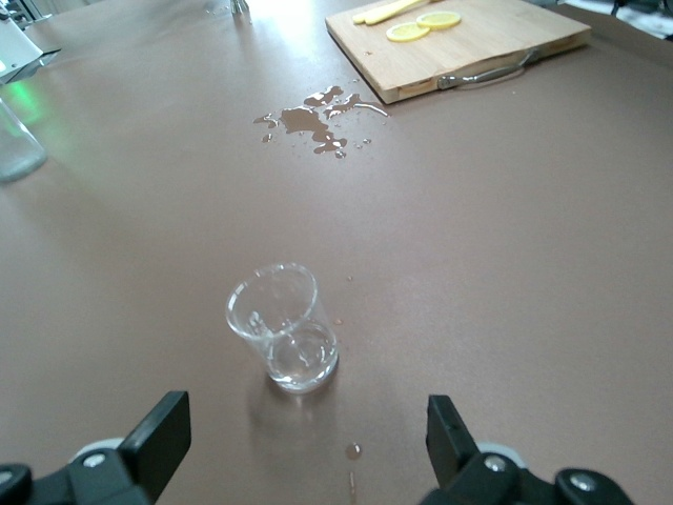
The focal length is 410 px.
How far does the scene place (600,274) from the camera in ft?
0.80

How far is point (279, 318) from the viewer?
10.44 inches

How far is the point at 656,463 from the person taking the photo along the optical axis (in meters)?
0.17

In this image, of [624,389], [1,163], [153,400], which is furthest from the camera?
[1,163]

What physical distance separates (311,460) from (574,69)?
449 mm

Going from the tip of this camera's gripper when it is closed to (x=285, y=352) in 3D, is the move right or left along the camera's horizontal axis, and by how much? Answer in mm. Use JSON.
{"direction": "left", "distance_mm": 21}

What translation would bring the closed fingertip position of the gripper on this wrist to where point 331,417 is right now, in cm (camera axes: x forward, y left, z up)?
(5.4, -0.7, -2.8)

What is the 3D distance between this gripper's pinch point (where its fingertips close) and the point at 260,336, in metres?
0.08

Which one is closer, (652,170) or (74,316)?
(652,170)

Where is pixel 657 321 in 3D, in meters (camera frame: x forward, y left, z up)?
(0.217, -0.171, -0.036)

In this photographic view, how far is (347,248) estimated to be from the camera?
0.30 metres

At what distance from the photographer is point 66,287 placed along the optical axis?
34.4 centimetres

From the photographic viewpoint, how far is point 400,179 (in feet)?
1.15

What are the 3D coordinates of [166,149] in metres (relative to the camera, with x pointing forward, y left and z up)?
(0.491, 0.209, 0.127)

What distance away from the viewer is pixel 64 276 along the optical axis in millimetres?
357

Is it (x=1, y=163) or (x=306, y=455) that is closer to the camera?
(x=306, y=455)

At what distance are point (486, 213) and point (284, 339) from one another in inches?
6.82

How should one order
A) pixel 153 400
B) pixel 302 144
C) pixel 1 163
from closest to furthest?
pixel 153 400
pixel 302 144
pixel 1 163

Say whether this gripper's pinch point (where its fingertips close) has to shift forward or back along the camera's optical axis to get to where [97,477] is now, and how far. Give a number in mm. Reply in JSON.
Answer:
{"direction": "back", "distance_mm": 67}

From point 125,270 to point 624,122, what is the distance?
17.38 inches

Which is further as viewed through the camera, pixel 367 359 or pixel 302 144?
pixel 302 144

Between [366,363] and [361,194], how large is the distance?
6.33 inches

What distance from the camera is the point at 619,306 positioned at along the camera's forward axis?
227mm

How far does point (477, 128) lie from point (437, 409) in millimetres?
314

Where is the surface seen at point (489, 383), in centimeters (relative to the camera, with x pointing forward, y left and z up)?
(21.3, -7.9, -6.8)

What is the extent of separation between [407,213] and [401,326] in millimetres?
105

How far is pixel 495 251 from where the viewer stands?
0.898 ft
